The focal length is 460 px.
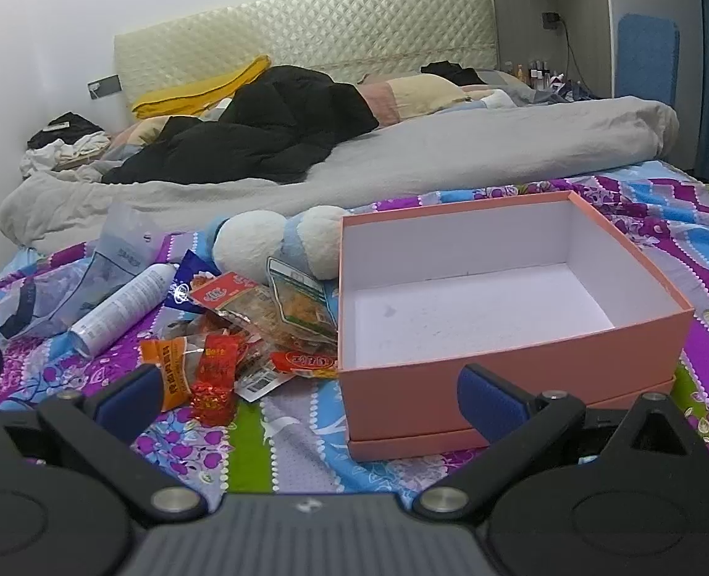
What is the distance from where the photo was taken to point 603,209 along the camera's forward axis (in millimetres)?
724

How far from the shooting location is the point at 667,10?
1520 millimetres

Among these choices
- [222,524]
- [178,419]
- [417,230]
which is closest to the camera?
[222,524]

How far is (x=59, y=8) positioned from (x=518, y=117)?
2140 mm

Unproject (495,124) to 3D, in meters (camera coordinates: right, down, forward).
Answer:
(0.354, -0.395, 1.042)

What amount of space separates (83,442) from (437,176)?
836 mm

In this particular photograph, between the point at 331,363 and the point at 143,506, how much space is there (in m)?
0.484

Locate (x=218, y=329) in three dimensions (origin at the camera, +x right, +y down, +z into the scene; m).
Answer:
(-0.174, 0.056, 0.575)

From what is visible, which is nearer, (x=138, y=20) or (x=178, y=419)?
(x=178, y=419)

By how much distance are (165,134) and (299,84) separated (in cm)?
38.0

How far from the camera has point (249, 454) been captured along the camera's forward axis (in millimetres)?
436

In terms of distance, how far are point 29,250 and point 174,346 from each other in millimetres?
773

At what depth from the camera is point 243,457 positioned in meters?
0.431

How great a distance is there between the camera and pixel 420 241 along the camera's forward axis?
0.630 metres

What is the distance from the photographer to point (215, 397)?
47.5cm

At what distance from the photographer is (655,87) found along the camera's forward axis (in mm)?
1459

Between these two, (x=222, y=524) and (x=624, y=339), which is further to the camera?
(x=624, y=339)

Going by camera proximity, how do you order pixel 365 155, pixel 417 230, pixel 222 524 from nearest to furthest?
pixel 222 524, pixel 417 230, pixel 365 155

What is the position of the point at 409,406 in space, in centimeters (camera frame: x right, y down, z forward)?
(4.7, 10.0, 37.7)

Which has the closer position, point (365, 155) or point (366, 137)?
point (365, 155)

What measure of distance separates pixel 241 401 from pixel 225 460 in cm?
8.6

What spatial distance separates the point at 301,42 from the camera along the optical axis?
1841mm

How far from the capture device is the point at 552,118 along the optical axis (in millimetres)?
1041
